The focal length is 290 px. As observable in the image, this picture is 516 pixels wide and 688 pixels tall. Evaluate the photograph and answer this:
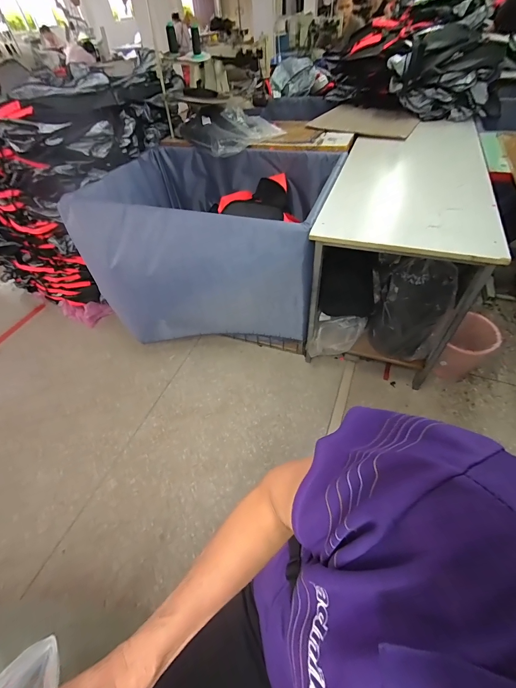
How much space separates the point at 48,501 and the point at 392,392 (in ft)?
5.210

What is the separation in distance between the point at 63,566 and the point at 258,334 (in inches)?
47.62

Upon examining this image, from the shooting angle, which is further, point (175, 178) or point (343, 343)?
point (175, 178)

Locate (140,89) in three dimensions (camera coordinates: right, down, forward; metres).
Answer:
(-0.617, -1.343, 1.560)

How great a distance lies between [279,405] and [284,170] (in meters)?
1.265

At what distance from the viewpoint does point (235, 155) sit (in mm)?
1604

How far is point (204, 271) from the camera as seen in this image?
50.75 inches

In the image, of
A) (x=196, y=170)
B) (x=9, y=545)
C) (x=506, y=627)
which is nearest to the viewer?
(x=506, y=627)

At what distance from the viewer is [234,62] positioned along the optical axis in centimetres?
161.9

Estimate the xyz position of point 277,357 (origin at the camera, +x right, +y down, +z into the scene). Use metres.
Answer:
(0.110, 0.077, 1.587)

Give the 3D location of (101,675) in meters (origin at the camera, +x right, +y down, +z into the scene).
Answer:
(-0.115, 0.245, 0.215)

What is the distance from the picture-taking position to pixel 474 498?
4.92 inches

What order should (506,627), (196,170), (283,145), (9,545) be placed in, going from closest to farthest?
(506,627) < (9,545) < (283,145) < (196,170)

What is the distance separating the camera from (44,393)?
159.4cm

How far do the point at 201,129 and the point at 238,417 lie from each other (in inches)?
58.96

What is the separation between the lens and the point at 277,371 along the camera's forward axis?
1510 mm

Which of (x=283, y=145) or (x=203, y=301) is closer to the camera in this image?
(x=203, y=301)

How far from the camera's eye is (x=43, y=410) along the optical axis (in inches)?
59.63

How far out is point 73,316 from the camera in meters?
1.837

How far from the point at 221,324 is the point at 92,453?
2.694 ft

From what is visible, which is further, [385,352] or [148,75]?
[148,75]

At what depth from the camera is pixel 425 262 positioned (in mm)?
1057

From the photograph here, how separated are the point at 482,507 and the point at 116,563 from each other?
1.312 m
